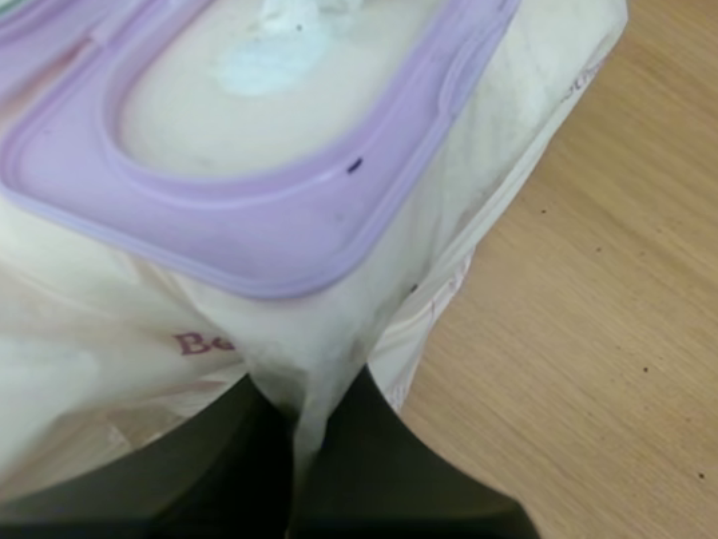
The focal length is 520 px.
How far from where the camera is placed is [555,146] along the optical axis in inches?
7.77

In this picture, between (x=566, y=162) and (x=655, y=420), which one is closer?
(x=655, y=420)

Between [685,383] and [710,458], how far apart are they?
2.3 centimetres

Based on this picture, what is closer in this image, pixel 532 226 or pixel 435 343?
pixel 435 343

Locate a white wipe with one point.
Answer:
(294, 20)

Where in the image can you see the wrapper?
(304,416)

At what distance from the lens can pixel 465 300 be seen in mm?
164

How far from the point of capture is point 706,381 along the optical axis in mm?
164

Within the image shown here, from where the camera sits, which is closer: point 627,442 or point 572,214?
point 627,442

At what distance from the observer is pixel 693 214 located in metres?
0.19

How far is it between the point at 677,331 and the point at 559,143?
0.263ft

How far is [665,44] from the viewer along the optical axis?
0.23 m

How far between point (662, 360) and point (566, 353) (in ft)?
0.11

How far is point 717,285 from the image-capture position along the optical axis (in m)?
0.18

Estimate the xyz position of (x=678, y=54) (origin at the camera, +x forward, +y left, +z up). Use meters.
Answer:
(0.233, -0.146, 0.099)

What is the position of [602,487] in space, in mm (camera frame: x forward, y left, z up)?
(145, -70, -62)

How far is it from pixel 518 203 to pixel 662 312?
6.1cm

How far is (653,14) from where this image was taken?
0.24 metres

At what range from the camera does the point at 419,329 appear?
6.23 inches
